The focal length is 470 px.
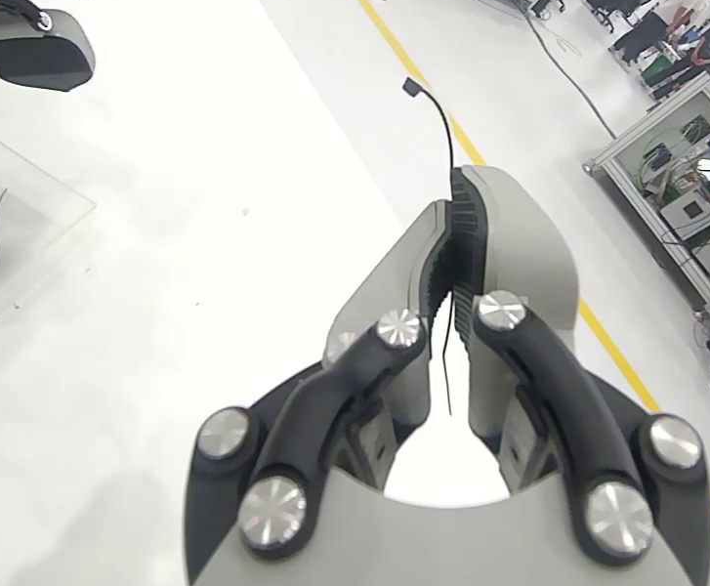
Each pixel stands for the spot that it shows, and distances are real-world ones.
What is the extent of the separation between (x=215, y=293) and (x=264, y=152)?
0.17 meters

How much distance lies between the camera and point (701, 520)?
2.42 inches

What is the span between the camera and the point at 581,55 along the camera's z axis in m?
4.23

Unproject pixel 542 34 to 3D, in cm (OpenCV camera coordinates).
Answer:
(179.0, -245.8, 391.4)

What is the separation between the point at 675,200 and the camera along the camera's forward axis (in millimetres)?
2563

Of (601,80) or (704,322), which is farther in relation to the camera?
(601,80)

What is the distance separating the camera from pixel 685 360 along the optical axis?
2.33 metres

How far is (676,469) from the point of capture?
0.07m

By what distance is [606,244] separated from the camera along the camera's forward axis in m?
2.52

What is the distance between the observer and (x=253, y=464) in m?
0.08

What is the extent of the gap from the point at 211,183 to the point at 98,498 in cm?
25.4

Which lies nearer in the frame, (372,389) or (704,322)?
(372,389)

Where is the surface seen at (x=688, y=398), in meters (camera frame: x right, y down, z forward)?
(1.614, 0.537, 2.171)

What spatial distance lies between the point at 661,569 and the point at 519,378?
0.03 metres

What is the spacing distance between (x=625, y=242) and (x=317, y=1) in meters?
2.25

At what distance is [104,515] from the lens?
0.30 meters

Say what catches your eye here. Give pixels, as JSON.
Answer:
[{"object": "zip tie", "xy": [449, 138]}]

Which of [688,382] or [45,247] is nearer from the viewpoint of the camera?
[45,247]
